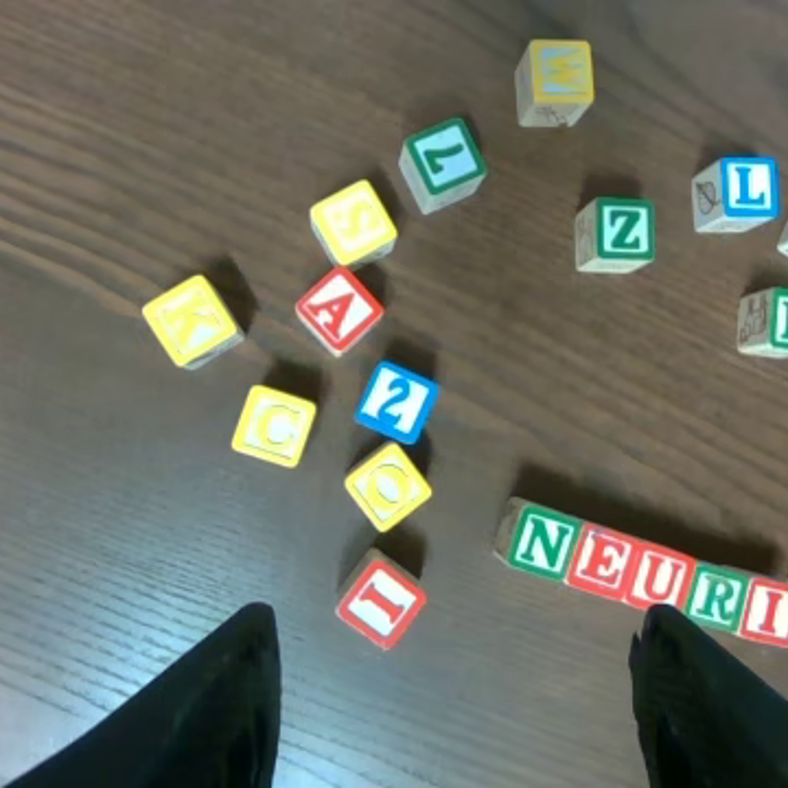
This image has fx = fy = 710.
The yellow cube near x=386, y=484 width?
The real-world width of the yellow cube near x=386, y=484 is close to 1.2 inches.
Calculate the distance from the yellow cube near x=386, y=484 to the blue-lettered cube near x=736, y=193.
Between the yellow cube near x=386, y=484 and the blue-lettered cube near x=736, y=193, the distance is 8.7 inches.
